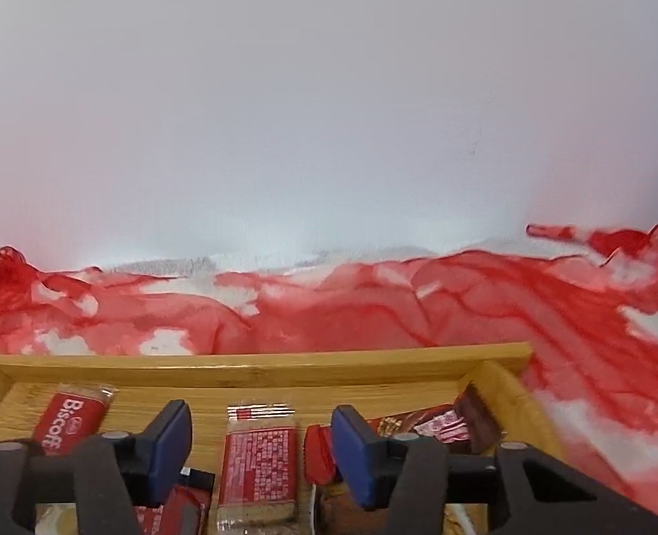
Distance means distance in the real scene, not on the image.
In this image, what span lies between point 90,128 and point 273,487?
397 millimetres

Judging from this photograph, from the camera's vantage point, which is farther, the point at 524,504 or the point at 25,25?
the point at 25,25

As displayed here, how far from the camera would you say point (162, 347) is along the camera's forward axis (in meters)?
0.34

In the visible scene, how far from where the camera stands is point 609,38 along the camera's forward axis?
15.01 inches

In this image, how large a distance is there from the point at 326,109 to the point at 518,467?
1.306ft

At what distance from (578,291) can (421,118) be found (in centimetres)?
20.5

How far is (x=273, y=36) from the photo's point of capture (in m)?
0.40

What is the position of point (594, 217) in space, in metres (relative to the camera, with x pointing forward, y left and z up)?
(0.474, -0.285, 0.055)

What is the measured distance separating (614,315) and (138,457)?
1.151ft

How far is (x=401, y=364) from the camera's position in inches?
10.50

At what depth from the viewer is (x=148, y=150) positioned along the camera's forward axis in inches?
17.85

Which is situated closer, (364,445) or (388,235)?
(364,445)

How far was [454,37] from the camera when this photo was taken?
0.40 meters

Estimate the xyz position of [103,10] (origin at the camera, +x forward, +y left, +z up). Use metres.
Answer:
(0.381, 0.201, 0.244)

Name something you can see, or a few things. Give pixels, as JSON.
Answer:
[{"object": "brown chocolate bar", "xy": [441, 424]}]

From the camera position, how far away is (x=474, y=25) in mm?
389

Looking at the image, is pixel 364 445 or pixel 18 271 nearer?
pixel 364 445

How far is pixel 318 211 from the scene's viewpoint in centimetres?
48.5
